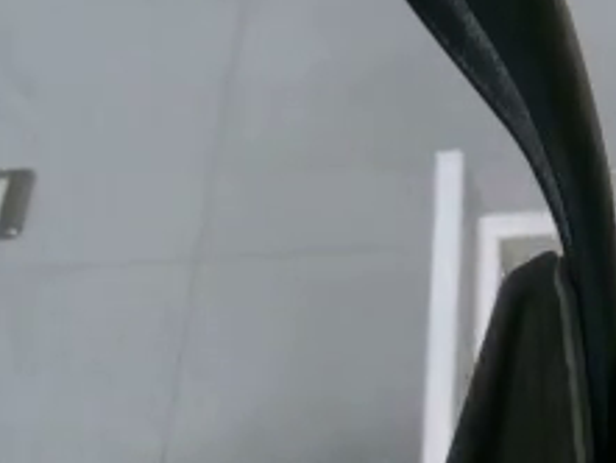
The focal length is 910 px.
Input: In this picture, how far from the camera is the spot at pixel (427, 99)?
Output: around 1.34 meters
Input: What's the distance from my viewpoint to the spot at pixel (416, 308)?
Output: around 1.20 meters
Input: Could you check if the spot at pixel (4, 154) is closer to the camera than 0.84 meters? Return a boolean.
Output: false
